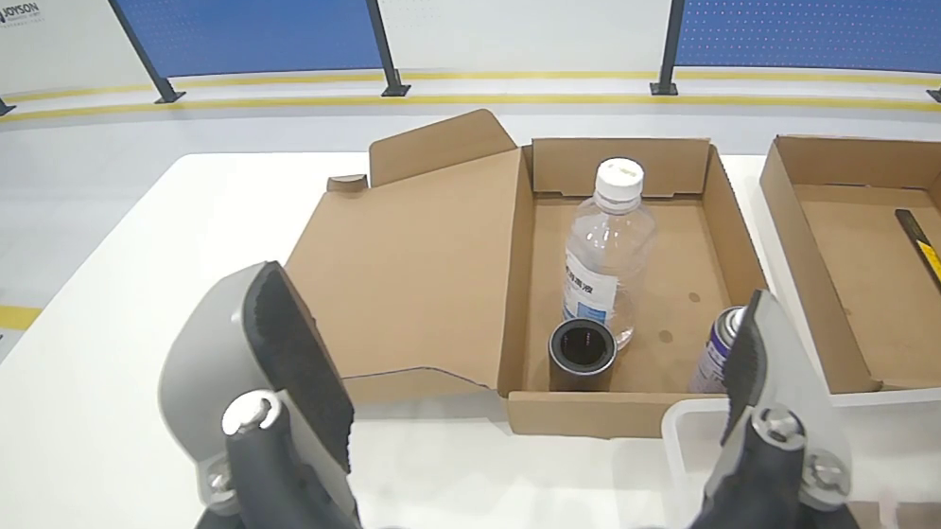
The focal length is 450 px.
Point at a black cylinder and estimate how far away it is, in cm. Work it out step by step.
Location: (581, 356)
Edge pixels: (583, 318), (583, 391)
Apparent size = 391 − 318 = 73 px
Real size ≈ 5.5 cm
Depth = focal length × real size / apparent size = 450 × 5.5 / 73 = 33.9 cm
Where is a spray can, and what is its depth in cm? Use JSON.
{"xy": [715, 344], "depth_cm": 31.6}
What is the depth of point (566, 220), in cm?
52.8
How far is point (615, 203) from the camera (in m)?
0.295
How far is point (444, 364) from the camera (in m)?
0.347
